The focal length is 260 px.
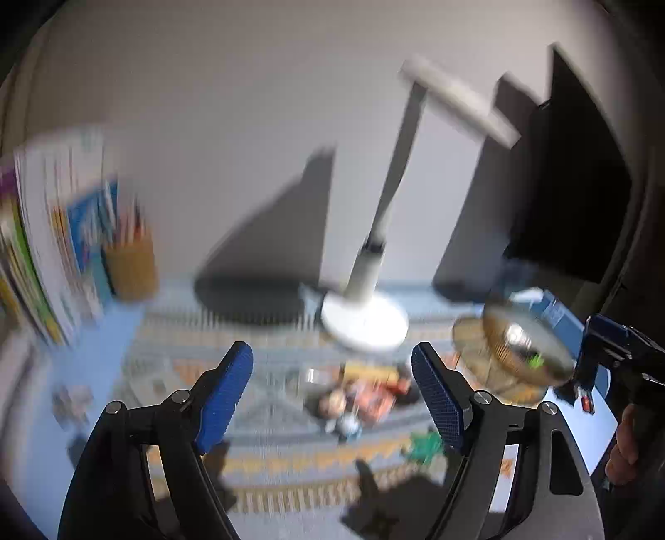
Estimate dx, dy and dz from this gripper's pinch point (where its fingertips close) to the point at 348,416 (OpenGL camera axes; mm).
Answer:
(23, -126, -134)

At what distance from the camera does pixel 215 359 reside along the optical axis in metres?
0.317

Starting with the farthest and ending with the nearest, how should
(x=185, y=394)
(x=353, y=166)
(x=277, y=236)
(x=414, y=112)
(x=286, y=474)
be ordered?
(x=277, y=236) > (x=353, y=166) > (x=414, y=112) > (x=286, y=474) > (x=185, y=394)

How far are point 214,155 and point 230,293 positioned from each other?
24.5 cm

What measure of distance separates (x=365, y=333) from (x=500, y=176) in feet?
1.517

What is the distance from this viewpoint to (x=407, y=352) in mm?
404

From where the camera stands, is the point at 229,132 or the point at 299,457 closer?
the point at 299,457

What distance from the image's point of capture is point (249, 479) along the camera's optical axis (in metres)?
0.191

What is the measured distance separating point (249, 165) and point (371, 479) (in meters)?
0.466

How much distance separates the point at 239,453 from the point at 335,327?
0.245 m

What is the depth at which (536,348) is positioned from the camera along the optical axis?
456 millimetres

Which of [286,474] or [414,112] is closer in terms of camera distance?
[286,474]

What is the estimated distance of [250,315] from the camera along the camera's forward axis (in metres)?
0.409

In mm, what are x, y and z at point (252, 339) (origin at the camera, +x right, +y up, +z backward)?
(-117, -94, -367)

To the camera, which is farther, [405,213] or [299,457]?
[405,213]

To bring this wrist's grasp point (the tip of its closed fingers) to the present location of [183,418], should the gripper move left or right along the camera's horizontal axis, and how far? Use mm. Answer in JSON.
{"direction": "left", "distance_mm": 46}

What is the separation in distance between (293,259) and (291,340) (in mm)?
162

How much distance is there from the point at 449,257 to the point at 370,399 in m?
0.395

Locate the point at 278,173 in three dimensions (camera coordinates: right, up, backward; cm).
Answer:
(-8.2, 16.9, -38.5)

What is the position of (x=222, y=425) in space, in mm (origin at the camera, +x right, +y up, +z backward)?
(-39, -54, -76)

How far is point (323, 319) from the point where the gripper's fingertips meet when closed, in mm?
292

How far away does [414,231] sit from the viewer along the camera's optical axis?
49.2 centimetres

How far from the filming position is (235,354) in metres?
0.103

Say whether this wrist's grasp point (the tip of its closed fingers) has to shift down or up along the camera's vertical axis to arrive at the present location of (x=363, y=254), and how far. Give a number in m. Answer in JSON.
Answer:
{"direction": "up", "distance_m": 0.073}

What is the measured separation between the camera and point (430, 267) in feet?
1.803

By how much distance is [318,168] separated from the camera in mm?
393

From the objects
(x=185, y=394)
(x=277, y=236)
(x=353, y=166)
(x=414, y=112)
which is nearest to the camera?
(x=185, y=394)
